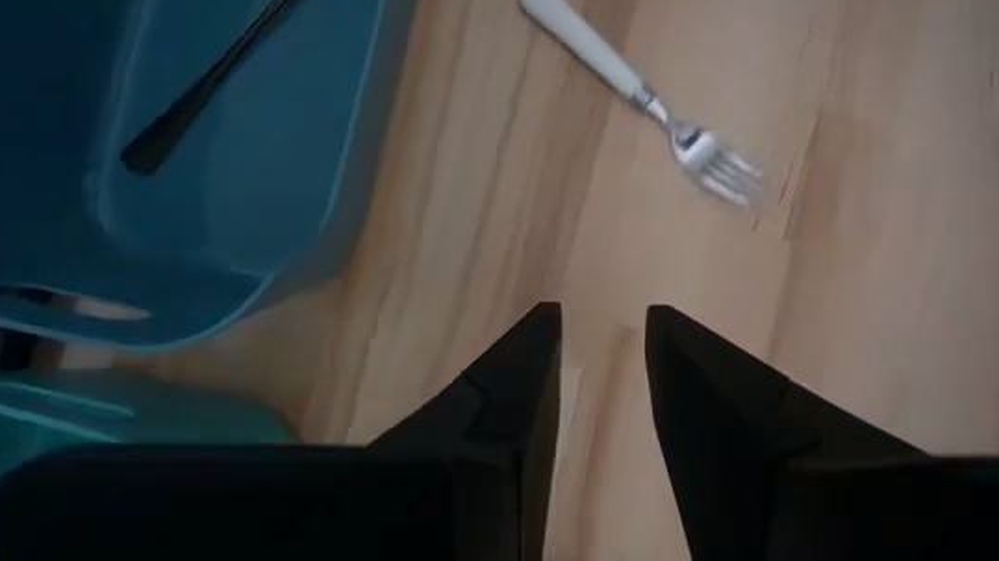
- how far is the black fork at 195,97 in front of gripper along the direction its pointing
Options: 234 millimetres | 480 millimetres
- 234 millimetres
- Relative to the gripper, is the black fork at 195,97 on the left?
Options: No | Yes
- Yes
